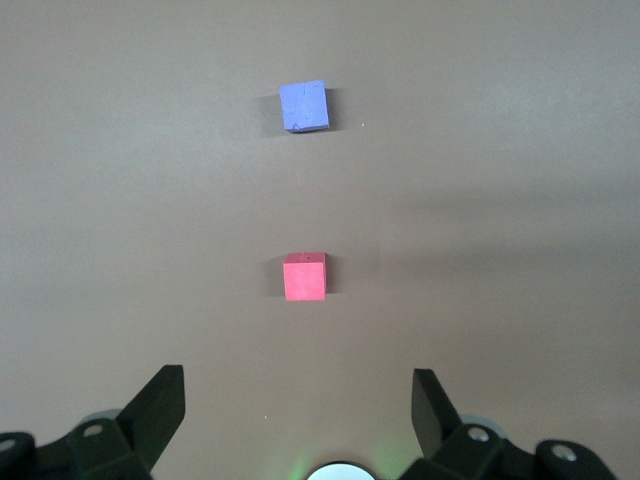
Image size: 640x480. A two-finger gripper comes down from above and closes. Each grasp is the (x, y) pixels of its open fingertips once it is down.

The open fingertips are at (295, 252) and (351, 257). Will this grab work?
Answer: No

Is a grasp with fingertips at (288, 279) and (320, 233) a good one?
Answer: No

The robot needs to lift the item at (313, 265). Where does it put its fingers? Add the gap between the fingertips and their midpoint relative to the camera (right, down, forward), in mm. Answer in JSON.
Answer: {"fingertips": [[280, 275], [331, 275]], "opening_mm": 81, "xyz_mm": [-27, 49, 608]}

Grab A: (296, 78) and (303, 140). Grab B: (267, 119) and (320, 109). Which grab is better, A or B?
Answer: A

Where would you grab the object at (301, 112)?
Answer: [[278, 113], [334, 105]]

